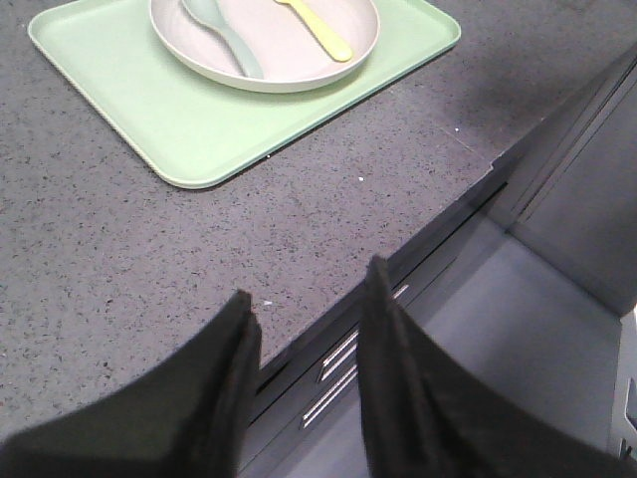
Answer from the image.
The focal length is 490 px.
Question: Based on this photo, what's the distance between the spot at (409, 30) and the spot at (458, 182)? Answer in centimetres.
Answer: 21.5cm

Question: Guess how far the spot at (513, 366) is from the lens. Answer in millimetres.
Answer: 1117mm

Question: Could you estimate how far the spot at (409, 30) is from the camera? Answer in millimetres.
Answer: 542mm

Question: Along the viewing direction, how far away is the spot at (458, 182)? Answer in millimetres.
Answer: 421mm

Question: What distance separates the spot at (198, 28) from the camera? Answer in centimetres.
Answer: 48.9cm

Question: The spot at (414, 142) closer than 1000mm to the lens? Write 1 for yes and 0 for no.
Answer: 1

